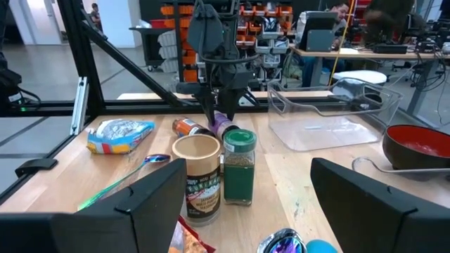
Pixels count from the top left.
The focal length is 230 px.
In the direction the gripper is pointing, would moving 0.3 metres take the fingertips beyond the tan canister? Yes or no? yes
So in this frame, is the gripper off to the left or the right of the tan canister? right
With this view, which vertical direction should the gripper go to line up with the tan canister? down
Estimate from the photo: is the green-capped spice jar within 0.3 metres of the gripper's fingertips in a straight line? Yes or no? yes
